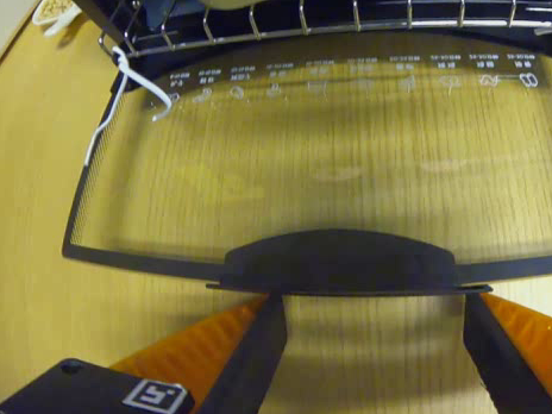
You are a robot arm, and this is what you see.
Q1. Give me the range from the camera to the rack at (357, 6).
A1. 15.1cm

Q2. what is the distance from camera to the point at (198, 209) minus the distance to the point at (420, 208)
A2. 3.0cm

Q3. What depth would a depth sensor at the camera report for the point at (527, 232)?
A3. 15.9cm

Q4. Say the depth of the point at (501, 105).
A4. 17.8cm

